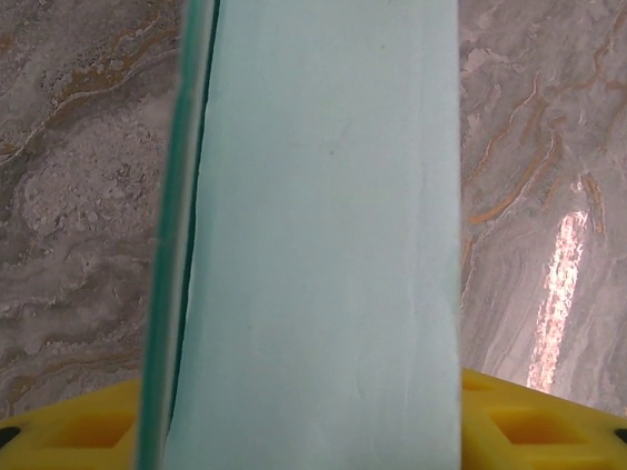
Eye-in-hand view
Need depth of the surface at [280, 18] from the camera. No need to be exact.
About 7 cm.
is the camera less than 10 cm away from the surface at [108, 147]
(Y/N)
N
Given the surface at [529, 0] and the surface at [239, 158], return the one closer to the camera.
The surface at [239, 158] is nearer.
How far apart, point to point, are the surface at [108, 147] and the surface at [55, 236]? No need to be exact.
Roughly 4 cm.
